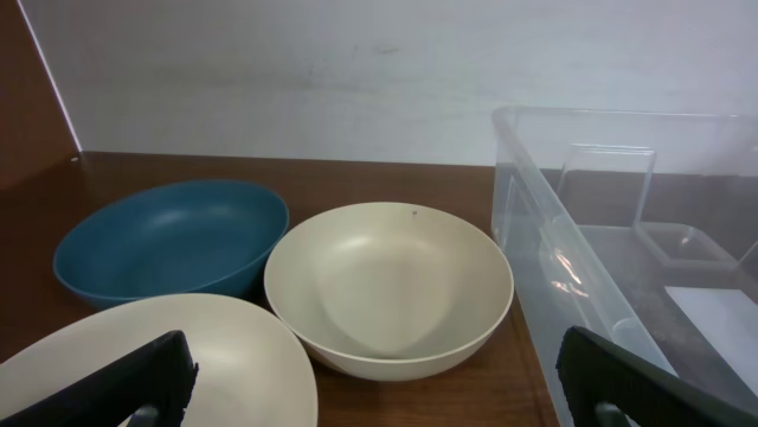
1. Should the hand be moved left or right to match up with the blue plate at pixel (185, 237)?
left
2. From the jaws, how far left or right is the white bowl at pixel (387, 278)? Use m.
0.007 to the right
3. How far forward must the end effector still travel before its fingertips come level with the white bowl at pixel (387, 278)? Use m. Digits only.
0.237
